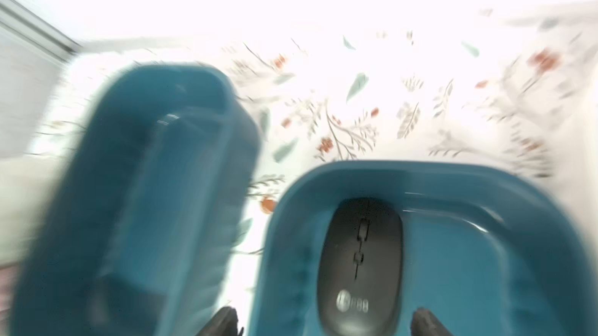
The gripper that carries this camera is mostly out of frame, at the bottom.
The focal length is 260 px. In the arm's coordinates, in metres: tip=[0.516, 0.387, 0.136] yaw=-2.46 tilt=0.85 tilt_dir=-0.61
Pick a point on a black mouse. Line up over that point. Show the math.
Black mouse: at (359, 271)
Going straight down, the gripper lands at: (364, 304)
Gap right in the image ≈ -0.002 m
Gap up in the image ≈ 0.021 m
Image right, in the arm's axes = (cos(yaw), sin(yaw)) = (cos(-2.46), sin(-2.46)) = (-0.777, -0.630)
Image up, in the arm's axes = (-sin(yaw), cos(yaw)) = (0.630, -0.777)
Move = gap right × image right + gap up × image up = -0.002 × (-0.777, -0.630) + 0.021 × (0.630, -0.777) = (0.015, -0.015) m
Target = tip + move = (0.516, 0.387) + (0.015, -0.015) = (0.531, 0.372) m
Length of the move = √(0.015² + (-0.015)²) = 0.021 m
Already lined up (within 0.02 m)? 0.021 ≥ 0.02, so no
